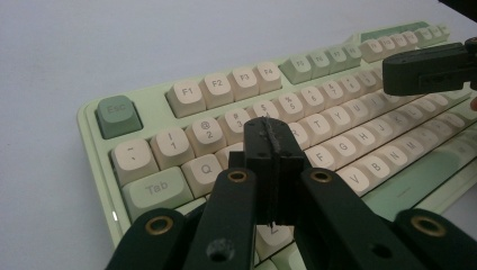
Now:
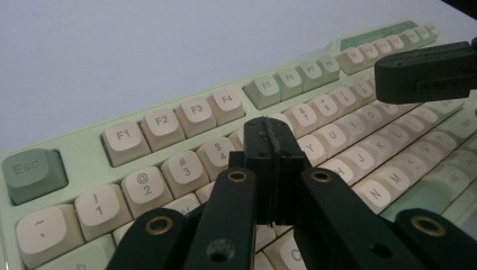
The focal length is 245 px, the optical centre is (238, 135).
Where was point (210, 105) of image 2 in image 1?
[256, 75]
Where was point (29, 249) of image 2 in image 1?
[125, 166]
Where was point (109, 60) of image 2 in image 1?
[155, 40]
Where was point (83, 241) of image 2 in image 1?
[159, 169]
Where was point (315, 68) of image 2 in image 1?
[341, 53]
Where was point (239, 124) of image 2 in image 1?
[276, 93]
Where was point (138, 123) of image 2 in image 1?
[198, 84]
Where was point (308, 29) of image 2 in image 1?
[329, 26]
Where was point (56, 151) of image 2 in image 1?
[132, 103]
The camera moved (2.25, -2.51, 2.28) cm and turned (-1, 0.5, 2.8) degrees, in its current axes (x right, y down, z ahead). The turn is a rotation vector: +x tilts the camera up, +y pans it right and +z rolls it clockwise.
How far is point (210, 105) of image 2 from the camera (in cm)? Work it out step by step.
Match in image 1: (256, 75)
Lens distortion: small
Corrected for the turn = (256, 75) rotated by (1, -0.5, -2.8) degrees = (251, 70)
Shift in x = 251 - 210 = 41 px
Pixels from centre = 251 - 238 = 13 px
Depth = (focal length * move right - pixels from centre * move ahead) / shift = (245 * 2.25 - 13 * 2.28) / 41 = (551.25 - 29.64) / 41 = 521.61 / 41 = 12.7 cm
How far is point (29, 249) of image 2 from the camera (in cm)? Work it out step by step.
Match in image 1: (125, 166)
Lens distortion: small
Corrected for the turn = (125, 166) rotated by (1, -0.5, -2.8) degrees = (124, 167)
Shift in x = 124 - 29 = 95 px
Pixels from centre = 124 - 238 = -114 px
Depth = (focal length * move right - pixels from centre * move ahead) / shift = (245 * 2.25 - (-114) * 2.28) / 95 = (551.25 - (-259.92)) / 95 = 811.17 / 95 = 8.5 cm
